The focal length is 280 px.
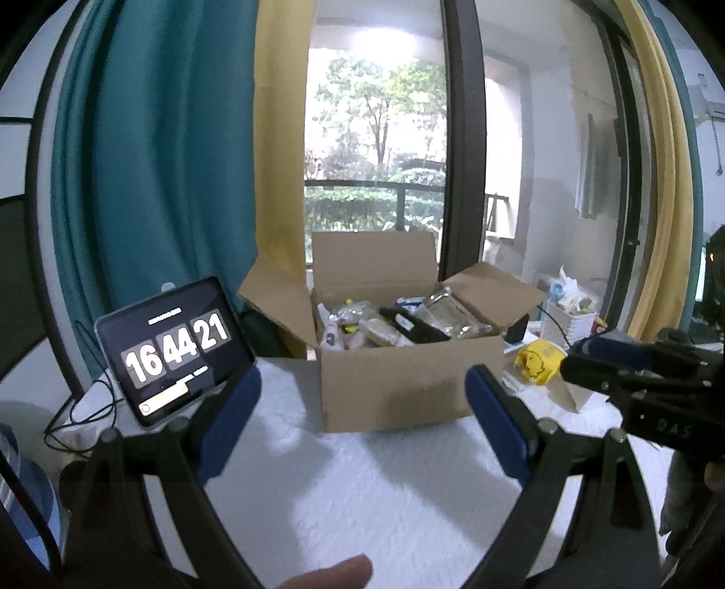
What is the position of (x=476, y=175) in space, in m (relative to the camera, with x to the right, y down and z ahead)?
(0.243, -0.241, 0.499)

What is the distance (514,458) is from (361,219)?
57.3cm

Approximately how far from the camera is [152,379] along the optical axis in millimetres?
307

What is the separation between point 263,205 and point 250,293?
0.183 metres

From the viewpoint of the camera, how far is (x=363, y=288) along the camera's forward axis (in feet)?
1.769

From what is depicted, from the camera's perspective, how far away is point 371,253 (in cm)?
54.3

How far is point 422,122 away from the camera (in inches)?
20.28

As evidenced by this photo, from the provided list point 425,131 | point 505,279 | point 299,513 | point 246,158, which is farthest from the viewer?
point 425,131

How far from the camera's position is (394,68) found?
456 mm

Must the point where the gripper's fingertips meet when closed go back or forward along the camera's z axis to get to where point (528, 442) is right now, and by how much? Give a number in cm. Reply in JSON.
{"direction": "back", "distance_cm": 6.8}

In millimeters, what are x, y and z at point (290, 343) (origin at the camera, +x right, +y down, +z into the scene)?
(-136, 102, 532)

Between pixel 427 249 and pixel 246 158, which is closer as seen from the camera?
pixel 246 158

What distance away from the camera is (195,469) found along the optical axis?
2.25 inches

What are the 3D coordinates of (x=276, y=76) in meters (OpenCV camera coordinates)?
(-0.122, -0.318, 0.304)

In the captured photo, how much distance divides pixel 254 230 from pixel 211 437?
1.338 feet

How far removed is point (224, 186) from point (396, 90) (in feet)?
1.365

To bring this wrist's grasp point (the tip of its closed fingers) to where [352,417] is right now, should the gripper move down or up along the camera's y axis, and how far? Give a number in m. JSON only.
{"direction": "down", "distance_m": 0.116}

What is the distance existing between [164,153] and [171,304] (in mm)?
240

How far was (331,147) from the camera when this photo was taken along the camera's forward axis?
52.0 cm

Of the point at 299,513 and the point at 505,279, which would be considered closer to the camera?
the point at 299,513

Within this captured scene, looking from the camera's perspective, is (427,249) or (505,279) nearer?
(505,279)

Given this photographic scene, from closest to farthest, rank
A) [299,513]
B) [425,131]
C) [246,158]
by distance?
1. [299,513]
2. [246,158]
3. [425,131]

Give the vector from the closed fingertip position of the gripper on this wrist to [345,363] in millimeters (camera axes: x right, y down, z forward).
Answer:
(-16, 46, 176)

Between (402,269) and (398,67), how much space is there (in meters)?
0.458

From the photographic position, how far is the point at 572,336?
0.441 m

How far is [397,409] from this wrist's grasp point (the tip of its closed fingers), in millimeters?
222

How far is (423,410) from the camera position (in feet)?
1.063
